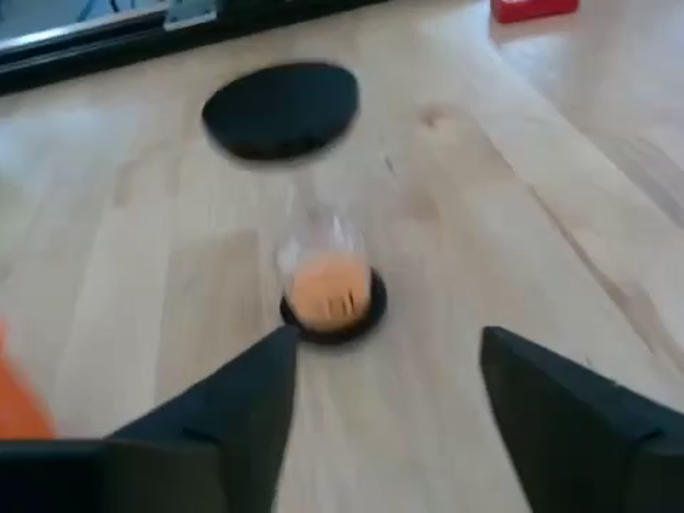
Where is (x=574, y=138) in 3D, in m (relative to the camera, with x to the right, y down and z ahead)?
(0.127, -0.064, 0.250)

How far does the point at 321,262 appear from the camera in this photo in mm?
168

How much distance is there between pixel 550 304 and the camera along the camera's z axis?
0.182 meters

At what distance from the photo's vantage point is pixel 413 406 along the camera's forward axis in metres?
0.163

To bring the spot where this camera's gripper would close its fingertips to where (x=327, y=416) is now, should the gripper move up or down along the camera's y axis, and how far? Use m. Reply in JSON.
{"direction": "down", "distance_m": 0.038}

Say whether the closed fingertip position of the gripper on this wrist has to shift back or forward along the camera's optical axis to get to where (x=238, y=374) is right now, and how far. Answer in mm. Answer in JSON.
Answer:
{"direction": "back", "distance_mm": 30}

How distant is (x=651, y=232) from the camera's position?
198mm

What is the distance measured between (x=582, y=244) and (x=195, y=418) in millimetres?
187

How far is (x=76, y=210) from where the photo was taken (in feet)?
0.934

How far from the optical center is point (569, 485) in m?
0.072

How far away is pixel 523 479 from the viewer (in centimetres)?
8.7

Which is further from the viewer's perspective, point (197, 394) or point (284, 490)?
point (284, 490)

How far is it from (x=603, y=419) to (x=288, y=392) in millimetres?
57

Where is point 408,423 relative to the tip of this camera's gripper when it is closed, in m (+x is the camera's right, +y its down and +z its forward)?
(0.012, 0.038, 0.050)

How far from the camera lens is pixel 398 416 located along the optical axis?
0.162 m

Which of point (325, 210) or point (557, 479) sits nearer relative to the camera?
point (557, 479)

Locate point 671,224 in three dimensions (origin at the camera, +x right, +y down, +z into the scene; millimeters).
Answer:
(144, -14, 199)

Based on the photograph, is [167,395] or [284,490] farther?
[167,395]

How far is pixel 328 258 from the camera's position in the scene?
16.8 cm

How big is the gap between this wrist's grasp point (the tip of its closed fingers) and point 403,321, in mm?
81

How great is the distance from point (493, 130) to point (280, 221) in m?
0.135

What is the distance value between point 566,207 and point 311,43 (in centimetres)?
27.3

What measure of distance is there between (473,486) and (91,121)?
1.223 ft

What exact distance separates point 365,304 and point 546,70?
22.4 cm

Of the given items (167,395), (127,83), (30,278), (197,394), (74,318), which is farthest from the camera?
(127,83)

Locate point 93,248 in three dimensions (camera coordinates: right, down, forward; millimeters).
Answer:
(-138, -4, 256)

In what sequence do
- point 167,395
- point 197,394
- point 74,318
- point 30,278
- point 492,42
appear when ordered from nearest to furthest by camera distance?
point 197,394
point 167,395
point 74,318
point 30,278
point 492,42
